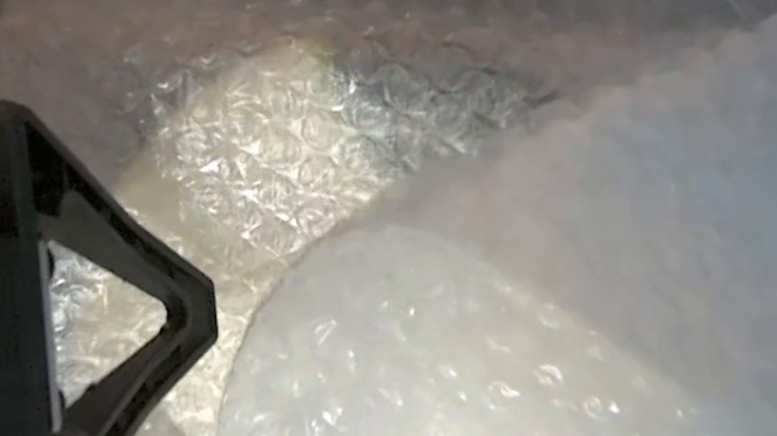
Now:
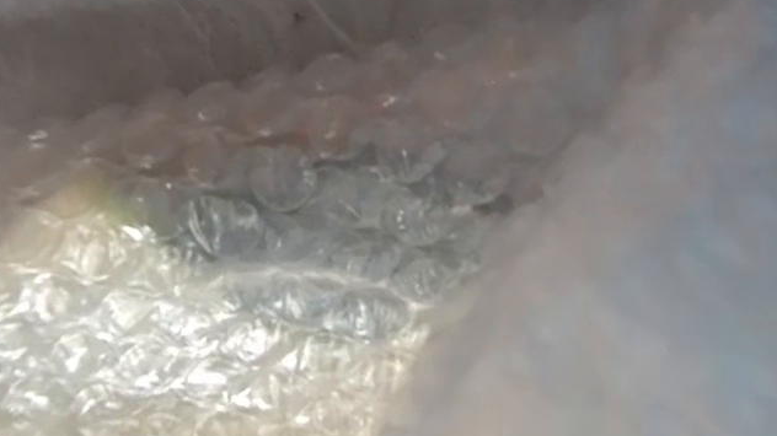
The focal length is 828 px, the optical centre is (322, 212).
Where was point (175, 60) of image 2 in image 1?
[383, 3]
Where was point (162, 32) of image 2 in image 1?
out of view
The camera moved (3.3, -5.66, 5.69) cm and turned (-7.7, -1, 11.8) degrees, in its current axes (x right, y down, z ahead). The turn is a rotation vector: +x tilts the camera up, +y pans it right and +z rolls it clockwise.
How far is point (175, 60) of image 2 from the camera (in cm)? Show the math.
In image 1: (383, 3)
Lens distortion: small, but non-square pixels can throw off triangulation
Depth by eye ~ 15.2 cm
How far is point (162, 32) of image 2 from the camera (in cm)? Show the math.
In image 1: out of view, so can't triangulate
Depth by eye ~ 15.1 cm
